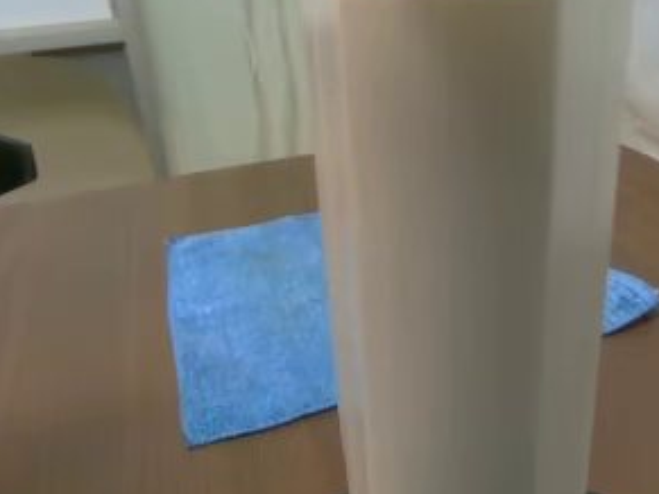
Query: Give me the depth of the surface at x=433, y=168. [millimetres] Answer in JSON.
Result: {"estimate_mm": 54}
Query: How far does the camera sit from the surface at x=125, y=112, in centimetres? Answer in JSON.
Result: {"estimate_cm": 139.9}
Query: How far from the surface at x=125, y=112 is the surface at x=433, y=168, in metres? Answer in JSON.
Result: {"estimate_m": 1.410}
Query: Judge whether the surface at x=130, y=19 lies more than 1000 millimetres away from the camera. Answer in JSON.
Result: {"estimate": true}
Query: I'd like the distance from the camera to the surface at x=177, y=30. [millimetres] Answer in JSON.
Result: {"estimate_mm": 1392}
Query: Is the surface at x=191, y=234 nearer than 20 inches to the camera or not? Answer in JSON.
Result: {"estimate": false}
